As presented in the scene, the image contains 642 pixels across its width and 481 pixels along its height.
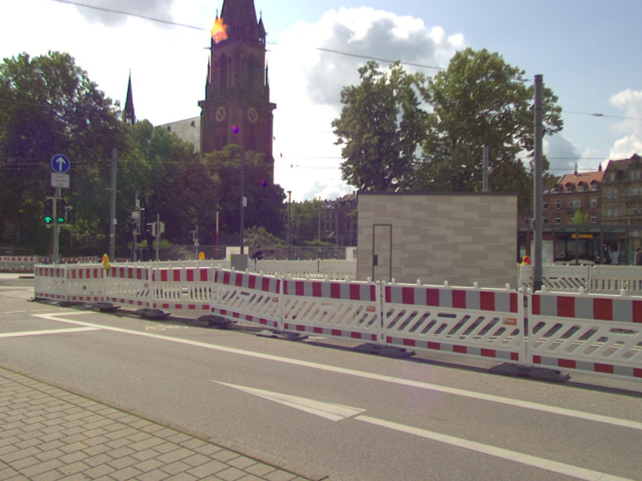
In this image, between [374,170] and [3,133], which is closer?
[374,170]

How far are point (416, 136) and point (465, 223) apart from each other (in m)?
45.9

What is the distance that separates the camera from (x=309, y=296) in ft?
31.0

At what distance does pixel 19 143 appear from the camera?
50.7 m

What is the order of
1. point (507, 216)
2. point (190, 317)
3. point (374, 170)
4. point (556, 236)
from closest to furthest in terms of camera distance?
point (507, 216), point (190, 317), point (556, 236), point (374, 170)

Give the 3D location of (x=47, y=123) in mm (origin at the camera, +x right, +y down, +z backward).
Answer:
(-25181, -10412, -49331)

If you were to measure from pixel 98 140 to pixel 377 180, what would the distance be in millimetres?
26653

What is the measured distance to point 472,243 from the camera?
42.6 feet

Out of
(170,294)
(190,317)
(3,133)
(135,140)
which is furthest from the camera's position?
(135,140)

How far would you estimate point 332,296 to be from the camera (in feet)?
30.0

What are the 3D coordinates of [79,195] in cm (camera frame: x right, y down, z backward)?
(-2313, -417, -5161)

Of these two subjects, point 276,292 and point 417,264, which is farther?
point 417,264

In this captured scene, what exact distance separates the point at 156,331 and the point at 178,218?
51829mm

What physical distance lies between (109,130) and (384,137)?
26364 millimetres

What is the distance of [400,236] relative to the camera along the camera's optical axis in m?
13.1

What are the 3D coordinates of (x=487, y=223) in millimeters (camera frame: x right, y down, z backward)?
(3856, -377, -12996)

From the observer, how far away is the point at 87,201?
52.6 m

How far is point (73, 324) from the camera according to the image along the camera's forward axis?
36.7ft

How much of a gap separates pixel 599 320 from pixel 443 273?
20.3 ft

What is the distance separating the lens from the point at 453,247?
1303 cm

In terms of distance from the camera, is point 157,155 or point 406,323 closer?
point 406,323

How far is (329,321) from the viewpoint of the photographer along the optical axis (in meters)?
13.6

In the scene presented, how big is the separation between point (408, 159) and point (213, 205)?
2756 centimetres
